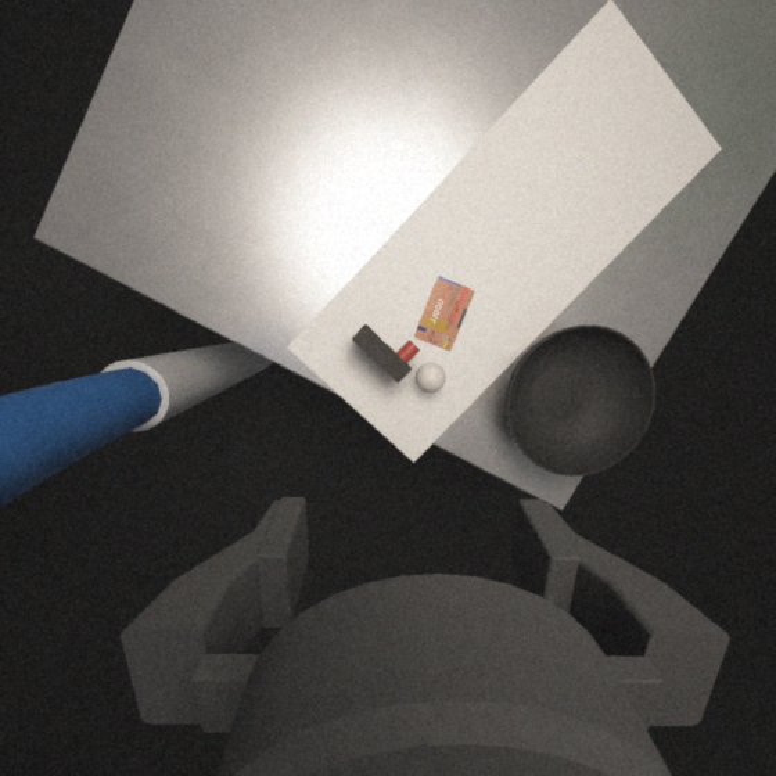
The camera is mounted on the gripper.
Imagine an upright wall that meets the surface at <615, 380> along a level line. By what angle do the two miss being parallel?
Approx. 47°.
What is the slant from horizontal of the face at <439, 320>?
Approx. 0°.
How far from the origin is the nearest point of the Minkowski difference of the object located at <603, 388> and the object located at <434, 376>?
Approx. 8 cm.
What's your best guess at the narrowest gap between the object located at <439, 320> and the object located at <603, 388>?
Approx. 8 cm.
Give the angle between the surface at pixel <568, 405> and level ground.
Approx. 0°.
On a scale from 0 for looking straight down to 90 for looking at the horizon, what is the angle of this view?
Approx. 11°.
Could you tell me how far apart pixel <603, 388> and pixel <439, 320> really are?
Approx. 25 cm.
